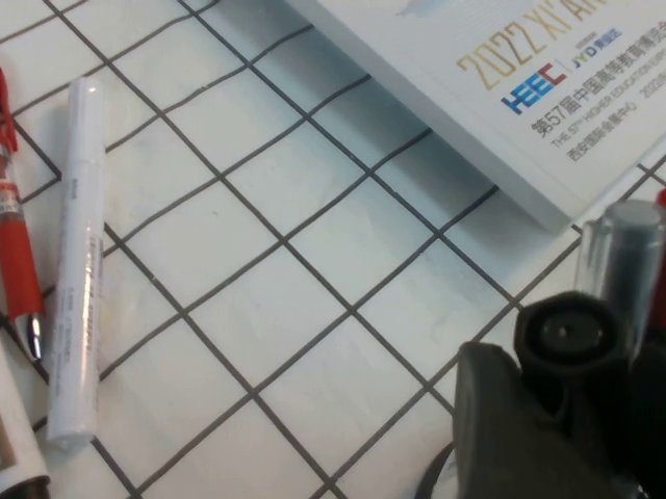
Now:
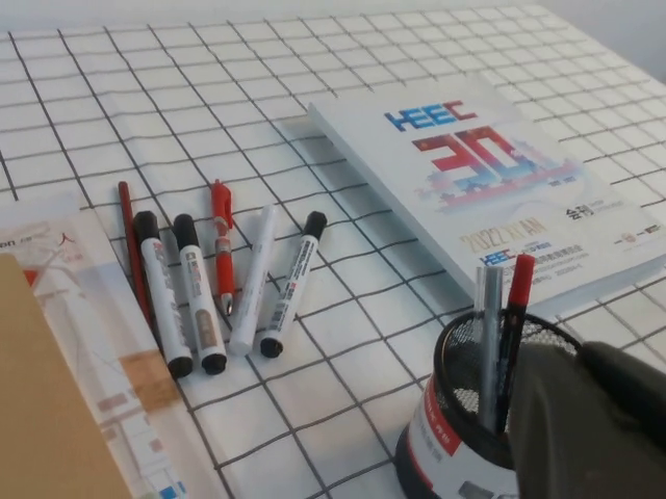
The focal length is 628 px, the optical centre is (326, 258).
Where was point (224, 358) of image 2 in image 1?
[40, 479]
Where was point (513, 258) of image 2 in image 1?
[561, 81]
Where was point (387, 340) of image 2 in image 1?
[359, 311]
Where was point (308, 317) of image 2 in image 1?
[201, 306]
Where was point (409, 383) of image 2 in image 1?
[415, 395]
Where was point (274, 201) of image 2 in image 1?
[91, 63]
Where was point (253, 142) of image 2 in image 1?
out of view
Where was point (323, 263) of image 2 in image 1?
[211, 175]
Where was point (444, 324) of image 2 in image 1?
[456, 246]
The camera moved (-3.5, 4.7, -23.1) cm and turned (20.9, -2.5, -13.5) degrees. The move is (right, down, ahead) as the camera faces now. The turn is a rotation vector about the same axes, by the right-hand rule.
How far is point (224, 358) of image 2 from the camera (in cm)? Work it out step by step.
Same point in image 1: (40, 479)
Lens distortion: small
Corrected for the turn = (40, 479) rotated by (-20.9, 2.5, 13.5) degrees = (-63, 685)
Parallax in y = 685 - 358 = 327 px
Pixels from centre = 685 - 258 = 427 px
Depth = (focal length × move down - pixels from centre × move ahead) / parallax = (628 × 4.7 - 427 × (-23.1)) / 327 = (2951.6 - (-9863.7)) / 327 = 12815.3 / 327 = 39.2 cm
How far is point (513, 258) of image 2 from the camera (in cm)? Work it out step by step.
Same point in image 1: (561, 81)
Lens distortion: small
Corrected for the turn = (561, 81) rotated by (-20.9, 2.5, 13.5) degrees = (596, 374)
Parallax in y = 374 - 258 = 116 px
Pixels from centre = 374 - 258 = 116 px
Depth = (focal length × move down - pixels from centre × move ahead) / parallax = (628 × 4.7 - 116 × (-23.1)) / 116 = (2951.6 - (-2679.6)) / 116 = 5631.2 / 116 = 48.5 cm
